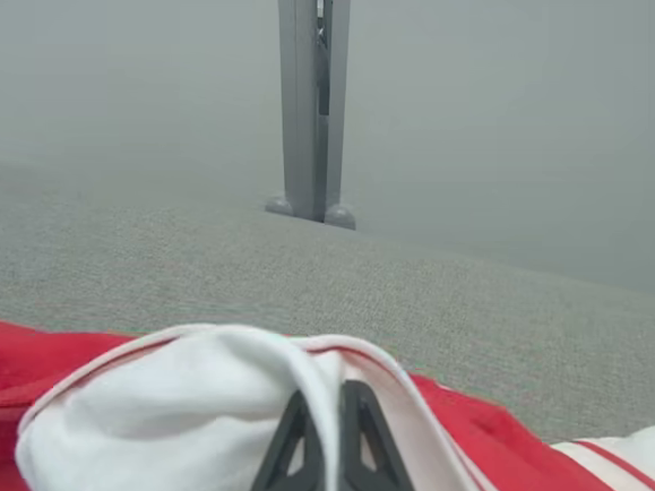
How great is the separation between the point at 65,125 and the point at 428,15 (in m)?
0.474

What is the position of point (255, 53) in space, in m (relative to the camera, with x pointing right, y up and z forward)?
(-0.075, 0.195, 0.621)

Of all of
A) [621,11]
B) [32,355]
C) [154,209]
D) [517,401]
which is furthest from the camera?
[621,11]

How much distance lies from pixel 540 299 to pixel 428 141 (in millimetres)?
326

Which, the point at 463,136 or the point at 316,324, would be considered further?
the point at 463,136

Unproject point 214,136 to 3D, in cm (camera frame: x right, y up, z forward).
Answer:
(-13.2, 12.3, 68.0)

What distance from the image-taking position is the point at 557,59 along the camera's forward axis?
523mm

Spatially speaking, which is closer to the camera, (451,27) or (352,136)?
(451,27)

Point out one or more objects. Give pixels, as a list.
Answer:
- garment (166,454)

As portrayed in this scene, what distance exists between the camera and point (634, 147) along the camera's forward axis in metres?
0.526

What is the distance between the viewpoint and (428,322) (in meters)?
0.272

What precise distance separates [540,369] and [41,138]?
2.415 ft

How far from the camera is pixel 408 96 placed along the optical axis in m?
0.589

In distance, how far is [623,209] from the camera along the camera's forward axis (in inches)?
21.68

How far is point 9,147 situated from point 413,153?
0.563 metres

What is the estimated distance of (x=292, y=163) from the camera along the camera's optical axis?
667 mm

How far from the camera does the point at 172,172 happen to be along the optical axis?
724mm

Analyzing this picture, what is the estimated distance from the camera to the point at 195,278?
29.7cm
